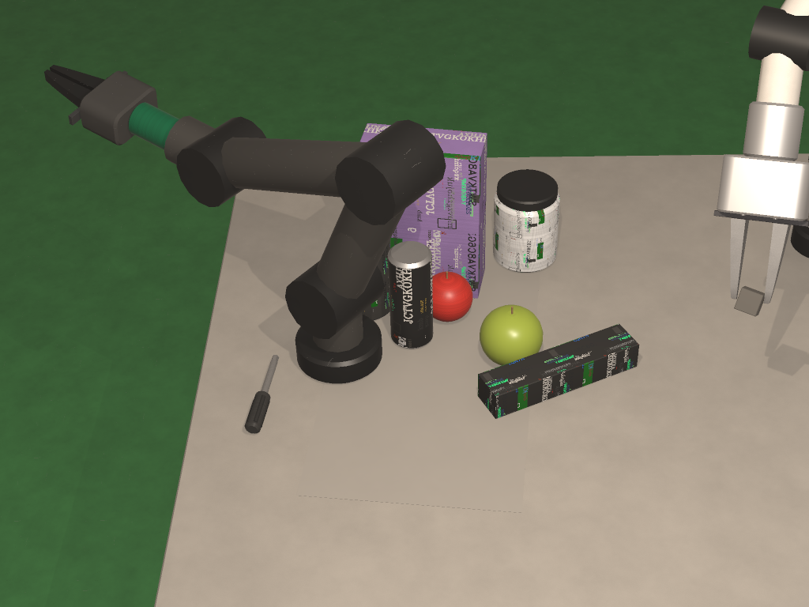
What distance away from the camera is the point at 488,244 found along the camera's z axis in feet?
5.971

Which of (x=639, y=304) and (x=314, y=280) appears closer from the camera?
(x=314, y=280)

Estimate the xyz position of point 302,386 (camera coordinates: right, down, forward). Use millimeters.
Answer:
(-124, 100, 1612)

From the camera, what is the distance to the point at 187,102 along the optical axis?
3618 mm

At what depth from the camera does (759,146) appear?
142.2 centimetres

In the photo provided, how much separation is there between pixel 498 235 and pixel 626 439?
0.356 m

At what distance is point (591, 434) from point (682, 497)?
134mm

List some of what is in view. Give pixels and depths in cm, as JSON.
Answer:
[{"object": "jar", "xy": [526, 220], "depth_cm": 170.9}, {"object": "screwdriver", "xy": [261, 401], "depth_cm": 156.4}]

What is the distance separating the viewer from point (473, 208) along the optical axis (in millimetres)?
1640

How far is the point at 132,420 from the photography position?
2.674 metres

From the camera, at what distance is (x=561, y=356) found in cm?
158.5

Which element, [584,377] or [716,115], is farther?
[716,115]

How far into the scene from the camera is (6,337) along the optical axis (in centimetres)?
288.2

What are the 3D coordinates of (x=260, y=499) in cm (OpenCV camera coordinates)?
(-15.9, 21.7, 147.3)

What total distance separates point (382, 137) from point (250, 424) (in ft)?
1.249

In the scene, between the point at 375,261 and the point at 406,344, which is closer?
the point at 375,261

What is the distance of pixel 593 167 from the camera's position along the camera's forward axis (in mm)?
1959

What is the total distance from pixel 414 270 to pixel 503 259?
22.5cm
